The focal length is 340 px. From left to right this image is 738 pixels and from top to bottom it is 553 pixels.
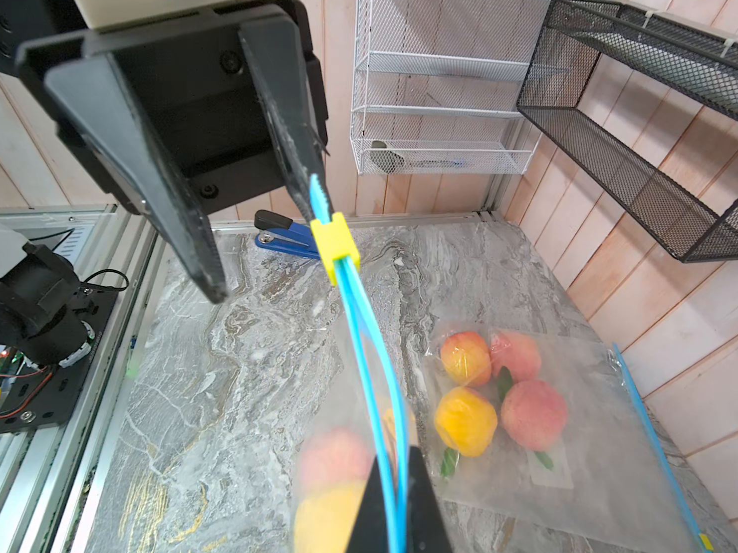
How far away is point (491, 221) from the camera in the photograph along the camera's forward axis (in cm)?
76.9

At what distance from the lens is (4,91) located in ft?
1.811

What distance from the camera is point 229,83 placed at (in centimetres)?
12.6

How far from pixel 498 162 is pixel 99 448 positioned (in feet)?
2.355

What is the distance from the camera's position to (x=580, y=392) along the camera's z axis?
1.552 ft

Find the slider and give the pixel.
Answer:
[337, 242]

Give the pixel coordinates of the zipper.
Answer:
(384, 355)

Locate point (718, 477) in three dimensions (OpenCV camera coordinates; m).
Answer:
(0.442, 0.237, 0.388)

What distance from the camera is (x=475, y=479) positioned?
39.3 centimetres

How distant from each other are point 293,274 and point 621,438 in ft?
1.793

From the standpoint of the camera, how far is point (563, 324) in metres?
0.557

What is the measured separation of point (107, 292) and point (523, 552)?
64.9cm

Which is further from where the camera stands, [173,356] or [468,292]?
[468,292]

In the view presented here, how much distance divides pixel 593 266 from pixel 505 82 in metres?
0.328

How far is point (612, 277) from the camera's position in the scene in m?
0.518

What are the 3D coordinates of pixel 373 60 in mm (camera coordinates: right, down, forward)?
(9, -312, 523)

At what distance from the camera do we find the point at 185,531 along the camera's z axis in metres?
0.354

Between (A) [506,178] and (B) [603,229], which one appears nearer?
(B) [603,229]
